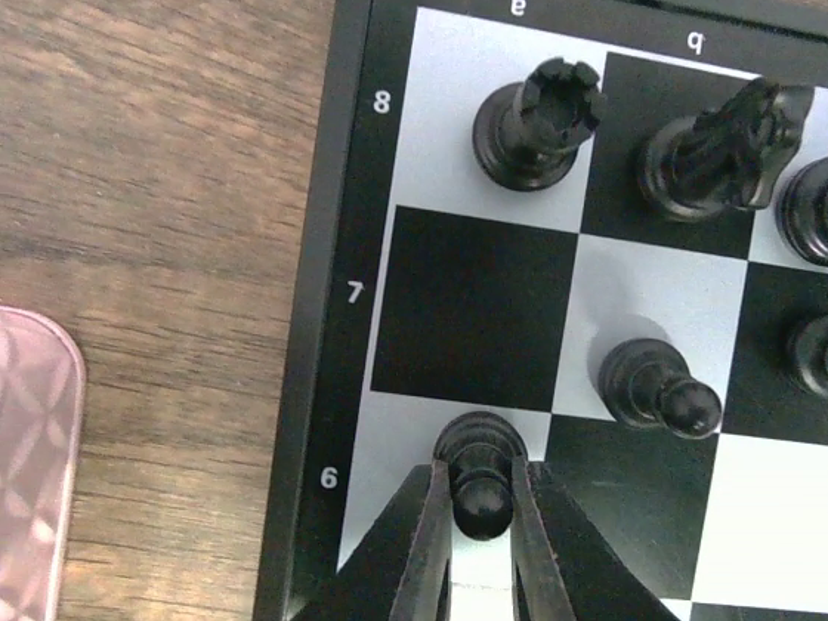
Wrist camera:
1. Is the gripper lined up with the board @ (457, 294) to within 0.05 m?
yes
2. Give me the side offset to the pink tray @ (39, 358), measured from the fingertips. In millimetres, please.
Best guess: 75 mm to the left.
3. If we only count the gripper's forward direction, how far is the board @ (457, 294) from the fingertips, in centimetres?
About 1.7 cm, forward only.
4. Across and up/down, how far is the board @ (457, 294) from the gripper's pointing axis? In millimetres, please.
You'd move 4 mm to the left and 29 mm up.
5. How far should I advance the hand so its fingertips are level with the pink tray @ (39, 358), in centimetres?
The pink tray @ (39, 358) is 1.1 cm ahead.
